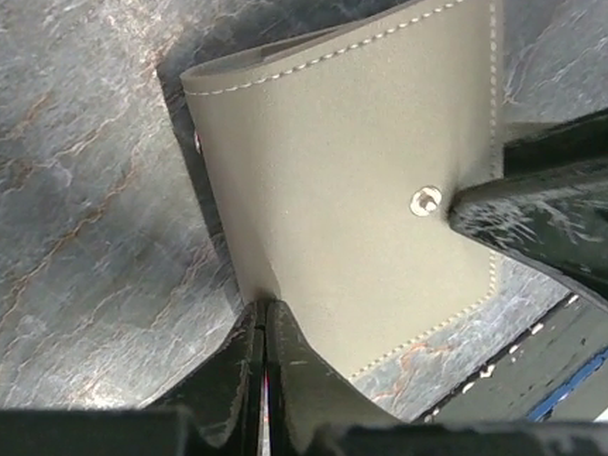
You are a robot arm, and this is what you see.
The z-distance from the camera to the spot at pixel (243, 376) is 3.6 inches.
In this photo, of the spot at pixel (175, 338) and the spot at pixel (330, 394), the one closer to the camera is the spot at pixel (330, 394).
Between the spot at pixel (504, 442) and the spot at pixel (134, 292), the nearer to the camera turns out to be the spot at pixel (504, 442).
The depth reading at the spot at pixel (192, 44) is 4.8 inches.
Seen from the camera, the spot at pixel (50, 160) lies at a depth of 4.5 inches.
